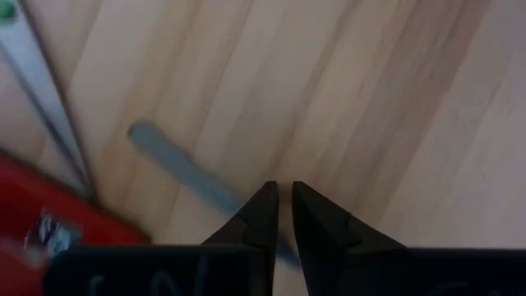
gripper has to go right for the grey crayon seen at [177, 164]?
no
